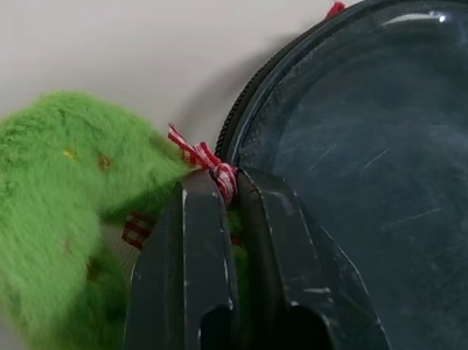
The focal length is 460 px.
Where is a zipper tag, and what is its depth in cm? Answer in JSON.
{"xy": [64, 202], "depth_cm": 9.1}
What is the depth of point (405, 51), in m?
0.14
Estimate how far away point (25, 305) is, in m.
0.08
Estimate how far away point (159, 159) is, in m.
0.10
